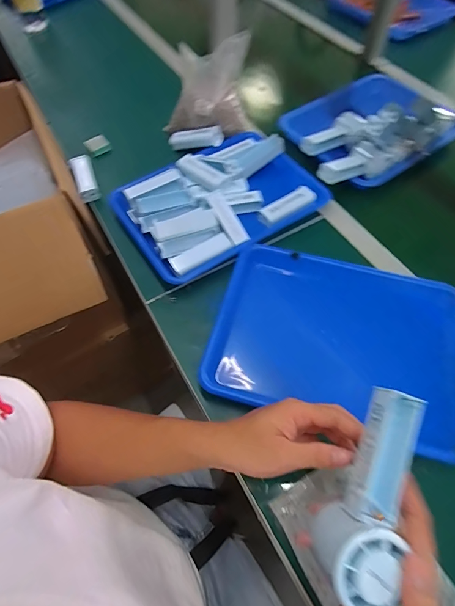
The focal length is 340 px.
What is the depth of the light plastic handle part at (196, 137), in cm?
68.9
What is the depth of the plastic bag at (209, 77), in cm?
66.5
